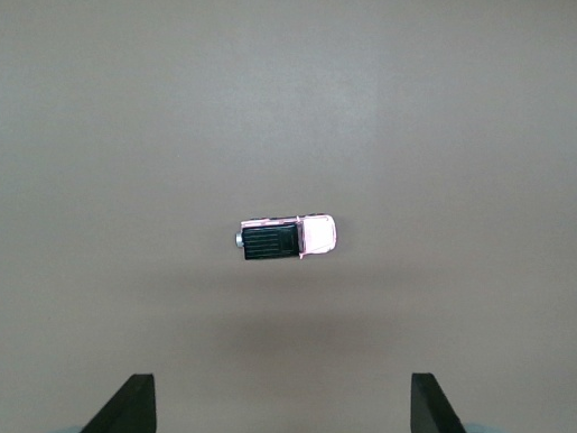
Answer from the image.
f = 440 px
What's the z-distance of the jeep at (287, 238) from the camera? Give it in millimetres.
~562 millimetres
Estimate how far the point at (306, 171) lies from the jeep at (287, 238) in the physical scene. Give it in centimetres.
~9.8 centimetres
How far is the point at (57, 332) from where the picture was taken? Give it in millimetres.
~625 millimetres
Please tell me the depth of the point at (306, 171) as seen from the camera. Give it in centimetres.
~59.2 centimetres
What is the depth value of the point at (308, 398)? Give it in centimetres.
~62.5 centimetres
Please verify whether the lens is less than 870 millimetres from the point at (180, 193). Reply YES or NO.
YES
